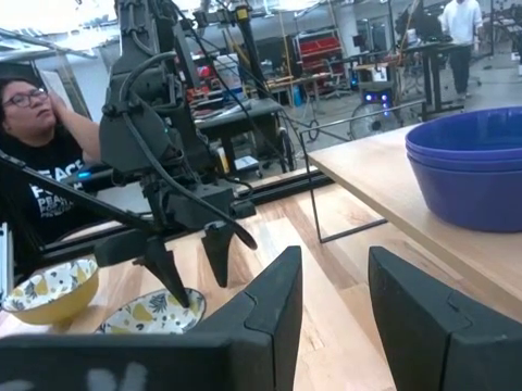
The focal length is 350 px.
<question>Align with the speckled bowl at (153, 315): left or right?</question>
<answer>left</answer>
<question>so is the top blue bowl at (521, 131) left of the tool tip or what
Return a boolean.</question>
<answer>False</answer>
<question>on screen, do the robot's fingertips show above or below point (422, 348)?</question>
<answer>Above</answer>
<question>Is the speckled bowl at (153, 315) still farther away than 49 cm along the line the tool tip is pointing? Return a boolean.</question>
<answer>False</answer>
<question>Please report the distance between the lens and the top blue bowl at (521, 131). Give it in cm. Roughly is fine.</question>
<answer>27</answer>
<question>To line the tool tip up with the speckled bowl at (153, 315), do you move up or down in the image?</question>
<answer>down</answer>
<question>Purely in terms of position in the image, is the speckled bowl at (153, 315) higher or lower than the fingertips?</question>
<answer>Lower</answer>
